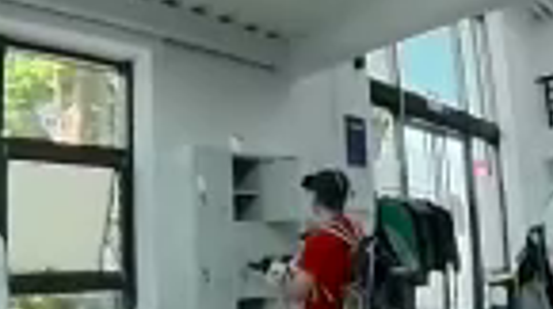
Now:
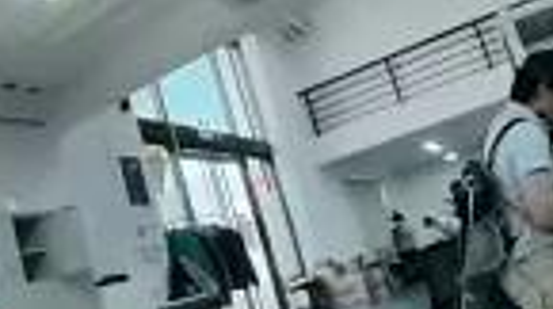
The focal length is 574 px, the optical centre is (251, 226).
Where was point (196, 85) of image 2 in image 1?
[434, 54]
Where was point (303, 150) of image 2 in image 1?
[531, 140]
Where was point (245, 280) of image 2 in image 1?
[446, 263]
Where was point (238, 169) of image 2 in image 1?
[461, 148]
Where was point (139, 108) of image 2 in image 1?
[373, 69]
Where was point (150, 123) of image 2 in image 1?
[381, 86]
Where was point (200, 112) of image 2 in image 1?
[433, 82]
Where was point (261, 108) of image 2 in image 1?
[496, 89]
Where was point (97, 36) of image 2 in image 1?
out of view
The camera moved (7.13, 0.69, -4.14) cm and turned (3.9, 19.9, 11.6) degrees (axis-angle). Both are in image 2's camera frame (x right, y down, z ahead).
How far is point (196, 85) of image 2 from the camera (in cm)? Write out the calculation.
Match in image 1: (434, 54)
Lens distortion: too large to triangulate
Estimated depth ≈ 514.6 cm
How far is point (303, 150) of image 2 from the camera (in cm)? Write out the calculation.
Match in image 1: (531, 140)
Lens distortion: too large to triangulate
Estimated depth ≈ 521.9 cm
